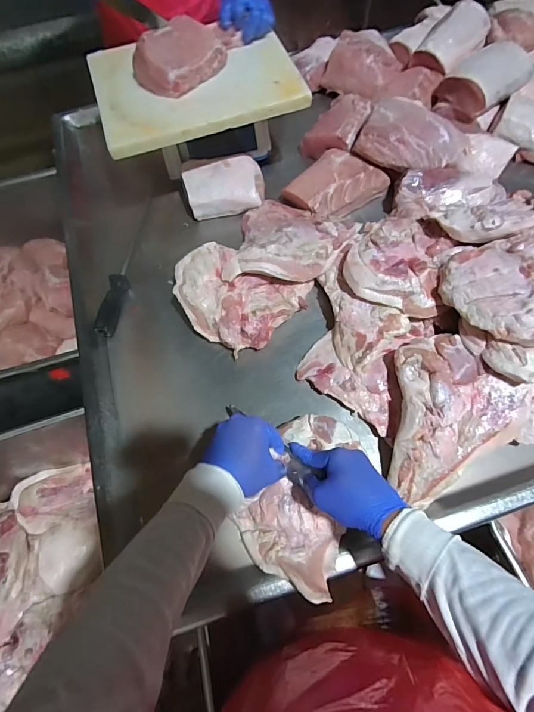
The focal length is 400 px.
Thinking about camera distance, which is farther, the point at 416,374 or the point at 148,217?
the point at 148,217

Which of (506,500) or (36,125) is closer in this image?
(506,500)

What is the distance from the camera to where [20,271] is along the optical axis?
1127 mm

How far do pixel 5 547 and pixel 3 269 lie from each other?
737 millimetres

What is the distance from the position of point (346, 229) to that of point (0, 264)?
1.034m

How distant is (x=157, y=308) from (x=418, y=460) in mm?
509

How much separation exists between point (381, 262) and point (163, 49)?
544 millimetres

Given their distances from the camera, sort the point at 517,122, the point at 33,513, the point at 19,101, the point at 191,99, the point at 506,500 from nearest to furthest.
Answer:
the point at 506,500
the point at 191,99
the point at 517,122
the point at 33,513
the point at 19,101

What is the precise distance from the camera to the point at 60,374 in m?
0.874

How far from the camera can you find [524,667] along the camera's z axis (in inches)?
12.23

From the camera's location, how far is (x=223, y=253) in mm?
730

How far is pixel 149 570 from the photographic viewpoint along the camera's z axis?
1.154ft

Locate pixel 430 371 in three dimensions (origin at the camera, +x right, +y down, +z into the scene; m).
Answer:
(0.232, 0.022, 0.568)

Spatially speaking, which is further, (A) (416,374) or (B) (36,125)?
(B) (36,125)

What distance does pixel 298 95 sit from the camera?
0.712 metres

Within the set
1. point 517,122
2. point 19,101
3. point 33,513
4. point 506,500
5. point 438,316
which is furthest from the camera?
point 19,101

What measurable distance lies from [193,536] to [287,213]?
61.3 centimetres

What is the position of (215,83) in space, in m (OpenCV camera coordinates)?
(-0.097, -0.512, 0.754)

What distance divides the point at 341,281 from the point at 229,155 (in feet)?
1.244

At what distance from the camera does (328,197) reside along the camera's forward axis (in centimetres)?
77.4

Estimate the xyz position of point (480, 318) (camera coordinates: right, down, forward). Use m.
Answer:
(0.294, -0.052, 0.554)

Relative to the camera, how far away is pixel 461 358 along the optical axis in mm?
579

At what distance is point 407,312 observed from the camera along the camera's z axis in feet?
2.066
